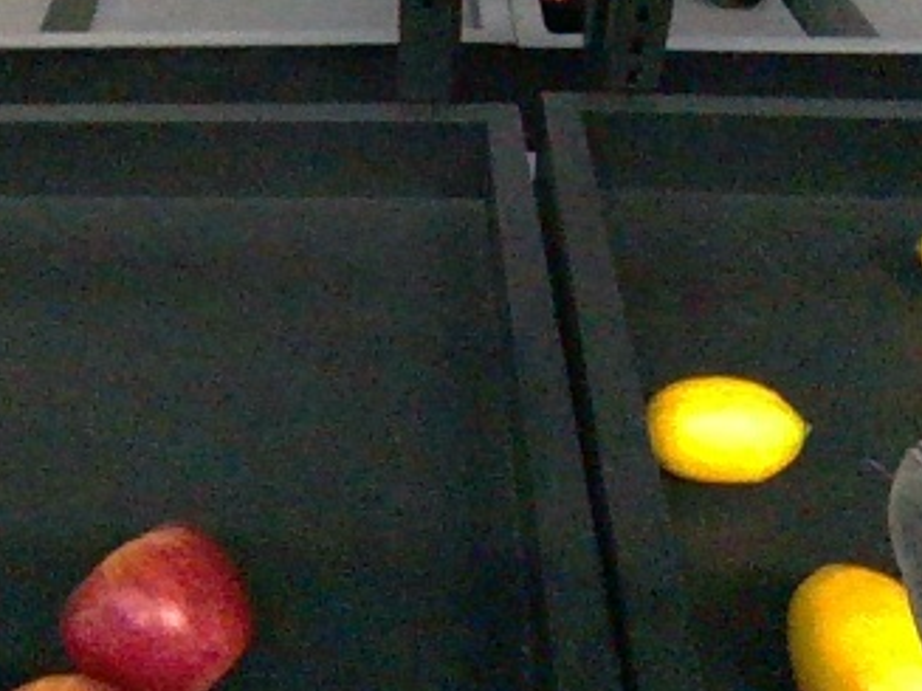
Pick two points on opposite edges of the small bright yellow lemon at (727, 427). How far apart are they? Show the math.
True size ≈ 5.9 cm
Edges: (727, 376), (727, 483)
Size in pixels = 483 - 376 = 107 px
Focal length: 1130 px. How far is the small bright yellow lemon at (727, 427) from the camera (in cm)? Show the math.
Depth = focal length * true size / size in pixels = 1130 * 5.9 / 107 = 62.3 cm
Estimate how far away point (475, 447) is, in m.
0.652
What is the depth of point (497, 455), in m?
0.647
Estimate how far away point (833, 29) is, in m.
1.092
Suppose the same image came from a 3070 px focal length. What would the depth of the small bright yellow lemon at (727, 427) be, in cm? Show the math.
Depth = focal length * true size / size in pixels = 3070 * 5.9 / 107 = 169.3 cm
